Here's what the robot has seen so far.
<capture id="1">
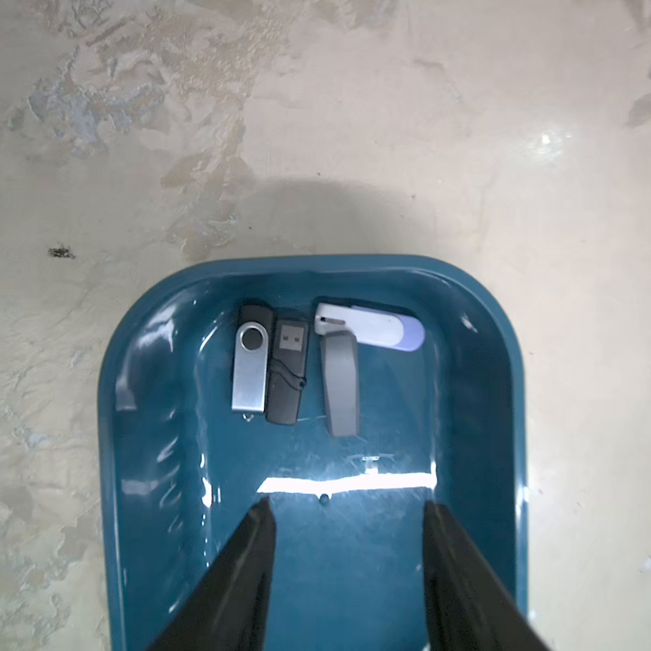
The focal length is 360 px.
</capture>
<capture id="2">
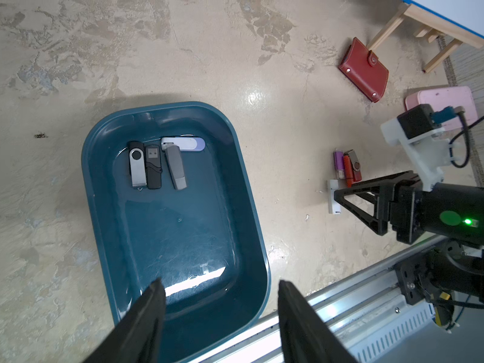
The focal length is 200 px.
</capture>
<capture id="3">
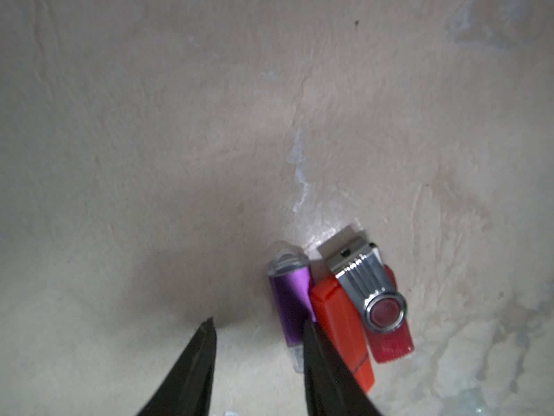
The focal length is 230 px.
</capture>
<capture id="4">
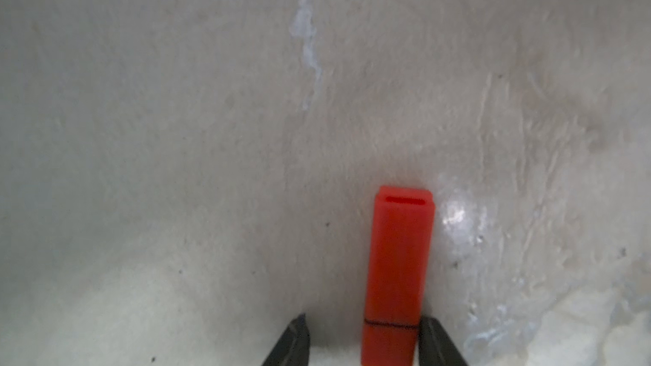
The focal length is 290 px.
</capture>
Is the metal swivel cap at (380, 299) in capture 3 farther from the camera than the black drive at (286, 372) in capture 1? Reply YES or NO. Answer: NO
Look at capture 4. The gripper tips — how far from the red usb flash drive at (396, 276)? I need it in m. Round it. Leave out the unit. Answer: 0.03
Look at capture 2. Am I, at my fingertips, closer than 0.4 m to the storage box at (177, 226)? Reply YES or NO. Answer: YES
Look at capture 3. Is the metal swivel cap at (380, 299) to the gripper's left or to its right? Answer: right
